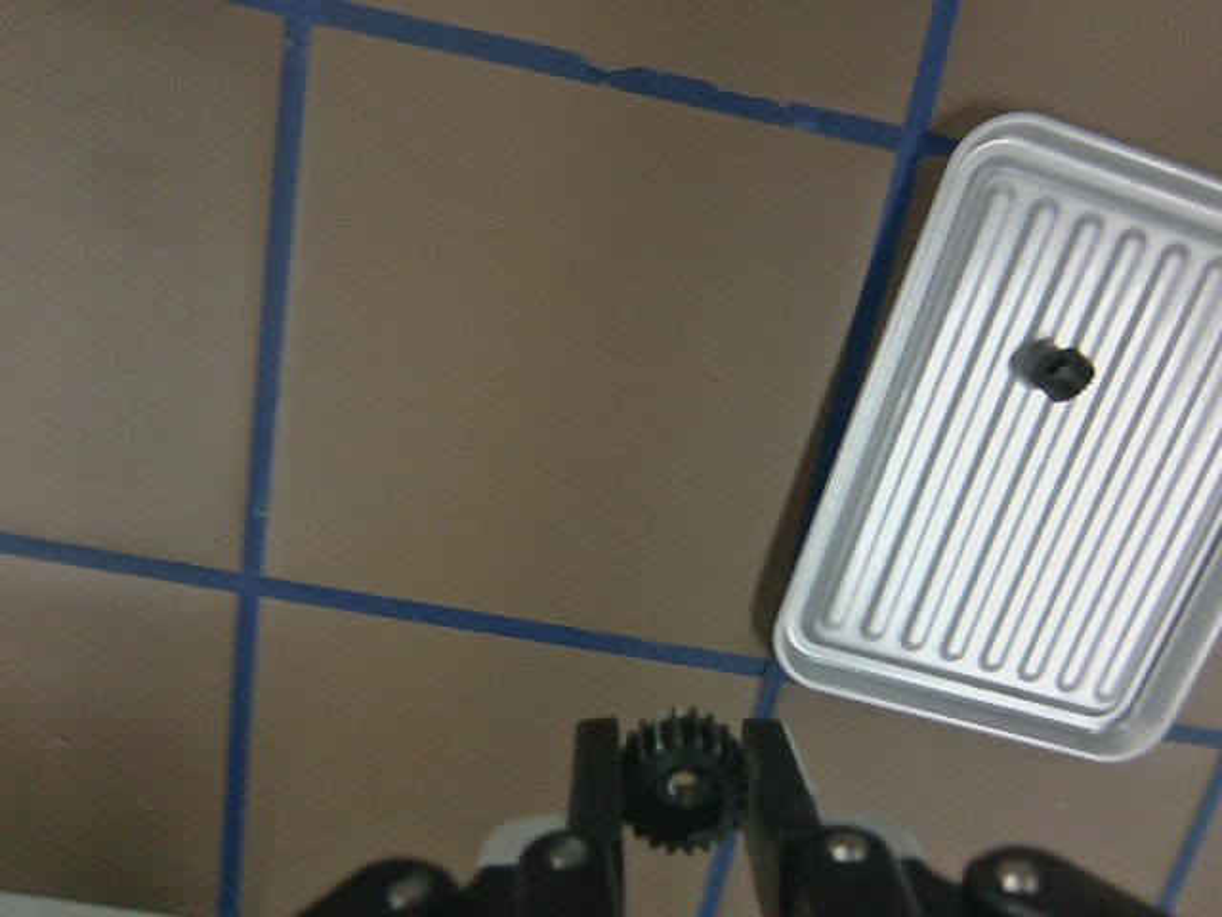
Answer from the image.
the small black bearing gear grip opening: 1.8 centimeters
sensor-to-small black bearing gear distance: 13.9 centimeters
